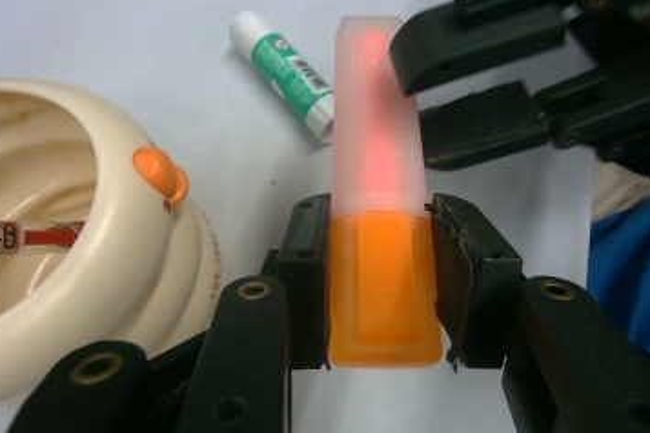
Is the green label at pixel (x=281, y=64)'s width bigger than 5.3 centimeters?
No
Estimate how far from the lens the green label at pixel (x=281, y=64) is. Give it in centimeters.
About 22.7 centimeters.
